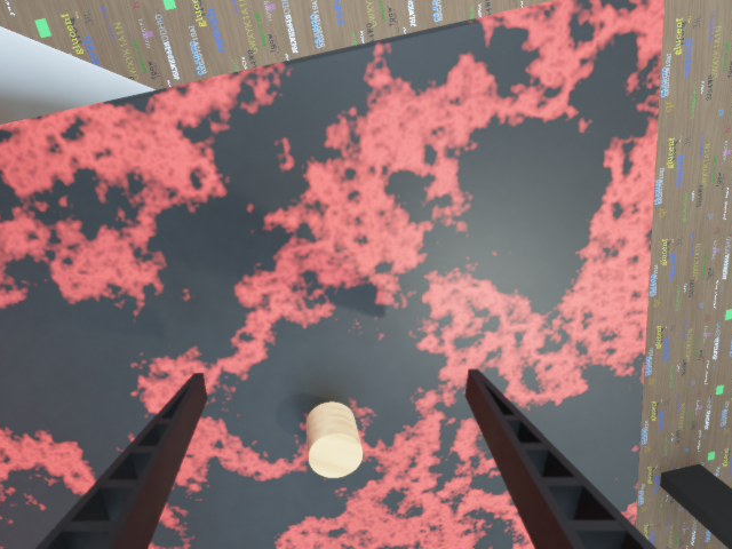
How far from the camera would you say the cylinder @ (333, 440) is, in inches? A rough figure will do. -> Close to 7 inches.
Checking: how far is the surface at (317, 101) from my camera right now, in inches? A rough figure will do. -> Approximately 6 inches.
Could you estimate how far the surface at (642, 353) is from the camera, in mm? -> Looks like 220 millimeters.
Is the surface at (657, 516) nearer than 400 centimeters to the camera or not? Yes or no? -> Yes.
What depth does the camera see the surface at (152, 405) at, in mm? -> That's 179 millimeters.
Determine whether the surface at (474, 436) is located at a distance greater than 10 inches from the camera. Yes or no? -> No.
